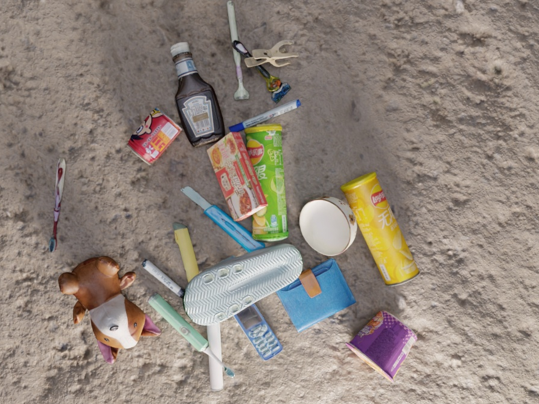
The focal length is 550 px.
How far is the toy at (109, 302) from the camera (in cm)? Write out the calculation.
Opposite edges: (82, 261), (132, 347)
Physical size across the view ~ 18.9 cm
Size in the image = sqrt((132 - 82)**2 + (347 - 261)**2) = 99 px
Depth = focal length * physical size / size in the image = 550 * 18.9 / 99 = 105.0 cm
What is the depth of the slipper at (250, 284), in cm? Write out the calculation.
Opposite edges: (185, 311), (298, 250)
Physical size across the view ~ 24.6 cm
Size in the image = sqrt((298 - 185)**2 + (311 - 250)**2) = 128 px
Depth = focal length * physical size / size in the image = 550 * 24.6 / 128 = 105.7 cm
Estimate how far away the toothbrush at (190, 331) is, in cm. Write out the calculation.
Opposite edges: (150, 296), (234, 375)
Physical size across the view ~ 22.4 cm
Size in the image = sqrt((234 - 150)**2 + (375 - 296)**2) = 115 px
Depth = focal length * physical size / size in the image = 550 * 22.4 / 115 = 107.1 cm
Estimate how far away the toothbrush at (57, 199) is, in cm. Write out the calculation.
Opposite edges: (62, 158), (52, 252)
Physical size across the view ~ 18.5 cm
Size in the image = sqrt((62 - 52)**2 + (252 - 158)**2) = 95 px
Depth = focal length * physical size / size in the image = 550 * 18.5 / 95 = 107.1 cm
